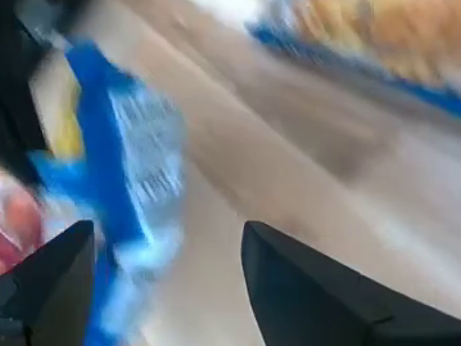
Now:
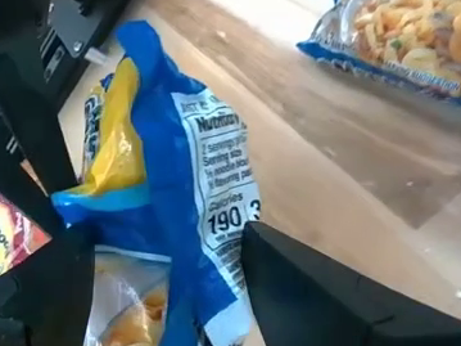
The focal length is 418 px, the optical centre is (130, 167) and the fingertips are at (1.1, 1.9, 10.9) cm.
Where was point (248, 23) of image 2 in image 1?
[204, 10]
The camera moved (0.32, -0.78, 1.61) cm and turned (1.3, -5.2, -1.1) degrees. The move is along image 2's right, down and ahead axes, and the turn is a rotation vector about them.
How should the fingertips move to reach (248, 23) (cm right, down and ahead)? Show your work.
Same point in image 1: (204, 10)
Lens distortion: small
Without the rotation = (204, 10) rotated by (-1.3, 5.2, 1.1) degrees = (246, 19)
Disparity in y = 19 - 23 = -4 px, too small to triangulate
Depth ≈ 24.1 cm
Right of the camera = (x - centre x) · depth / focal length = (248 - 130) · 24.1 / 418 = 6.8 cm
Down from the camera = (y - centre y) · depth / focal length = (23 - 167) · 24.1 / 418 = -8.3 cm
Offset = (right, down, depth) - fingertips = (6.8, -8.3, 24.1) - (1.1, 1.9, 10.9) = (5.7, -10.2, 13.2) cm
Is that point where the fingertips would close? no
